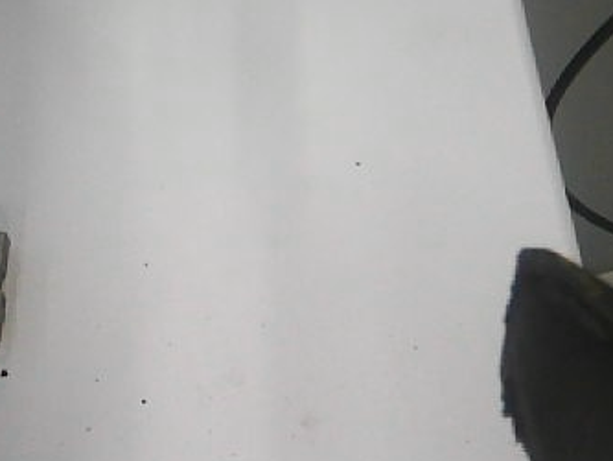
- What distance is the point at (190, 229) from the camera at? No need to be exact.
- 0.34 meters
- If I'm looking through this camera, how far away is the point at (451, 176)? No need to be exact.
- 0.37 meters
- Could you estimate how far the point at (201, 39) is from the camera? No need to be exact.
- 0.37 meters
